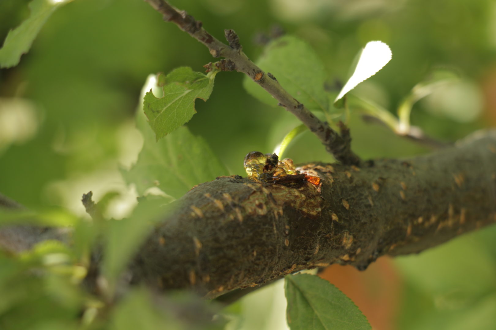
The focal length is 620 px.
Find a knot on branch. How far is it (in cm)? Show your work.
Location: (220, 66)
Edges: (203, 67), (235, 64)
Size in the image = √((235 - 203)² + (67 - 64)²) = 32 px
Physical size ≈ 1.2 cm
Depth = focal length × physical size / size in the image = 620 × 1.2 / 32 = 23.2 cm
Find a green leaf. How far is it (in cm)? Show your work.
Location: (171, 159)
Edges: (142, 149), (225, 174)
Size in the image = √((225 - 142)² + (174 - 149)²) = 87 px
Physical size ≈ 4.1 cm
Depth = focal length × physical size / size in the image = 620 × 4.1 / 87 = 29.2 cm
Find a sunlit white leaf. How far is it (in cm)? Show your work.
Location: (367, 64)
Edges: (335, 101), (385, 44)
Size in the image = √((385 - 335)² + (101 - 44)²) = 76 px
Physical size ≈ 2.9 cm
Depth = focal length × physical size / size in the image = 620 × 2.9 / 76 = 23.7 cm
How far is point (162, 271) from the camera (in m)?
0.204
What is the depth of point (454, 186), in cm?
31.6
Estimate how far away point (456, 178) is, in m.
0.321
